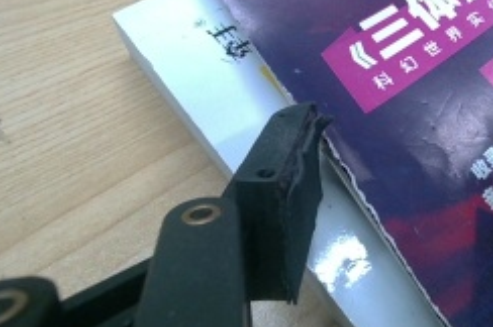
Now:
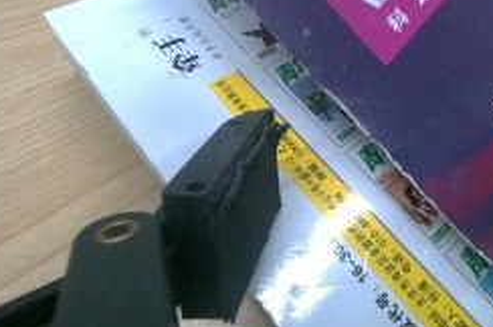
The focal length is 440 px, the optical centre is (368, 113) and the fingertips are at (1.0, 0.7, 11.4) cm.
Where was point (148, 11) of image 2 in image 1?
[202, 3]
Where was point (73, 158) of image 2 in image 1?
[129, 135]
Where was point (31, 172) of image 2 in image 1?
[92, 147]
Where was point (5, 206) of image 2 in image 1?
[70, 178]
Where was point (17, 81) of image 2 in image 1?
[76, 63]
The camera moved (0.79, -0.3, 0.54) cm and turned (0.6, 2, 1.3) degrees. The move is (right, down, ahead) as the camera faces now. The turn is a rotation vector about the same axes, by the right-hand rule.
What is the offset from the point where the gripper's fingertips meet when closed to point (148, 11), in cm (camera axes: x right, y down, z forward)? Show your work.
Same point in image 1: (202, 3)
Lens distortion: small
Without the rotation = (202, 3) rotated by (-0.6, -2, -1.3) degrees = (182, 10)
Parallax in x = 182 − 148 = 34 px
Pixels from centre = 182 − 368 = -186 px
Depth = (focal length × move right − pixels from centre × move ahead) ÷ parallax = (440 × 0.79 − (-186) × 0.54) ÷ 34 = (347.6 − (-100.44)) ÷ 34 = 448.04 ÷ 34 = 13.2 cm
Right of the camera = (x − centre x) × depth ÷ focal length = (148 − 368) × 13.2 ÷ 440 = -6.6 cm
Down from the camera = (y − centre y) × depth ÷ focal length = (11 − 113) × 13.2 ÷ 440 = -3.1 cm
From the fingertips = (right, down, depth) − fingertips = (-6.6, -3.1, 13.2) − (1.0, 0.7, 11.4) = (-7.6, -3.8, 1.8) cm
Between the fingers? no
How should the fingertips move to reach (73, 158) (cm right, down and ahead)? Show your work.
Same point in image 1: (129, 135)
Lens distortion: small
Without the rotation = (129, 135) rotated by (-0.6, -2, -1.3) degrees = (109, 146)
Parallax in x = 109 − 73 = 36 px
Pixels from centre = 109 − 368 = -259 px
Depth = (focal length × move right − pixels from centre × move ahead) ÷ parallax = (440 × 0.79 − (-259) × 0.54) ÷ 36 = (347.6 − (-139.86)) ÷ 36 = 487.46 ÷ 36 = 13.5 cm
Right of the camera = (x − centre x) × depth ÷ focal length = (73 − 368) × 13.5 ÷ 440 = -9.1 cm
Down from the camera = (y − centre y) × depth ÷ focal length = (158 − 113) × 13.5 ÷ 440 = 1.4 cm
From the fingertips = (right, down, depth) − fingertips = (-9.1, 1.4, 13.5) − (1.0, 0.7, 11.4) = (-10.1, 0.7, 2.1) cm
Between the fingers? no
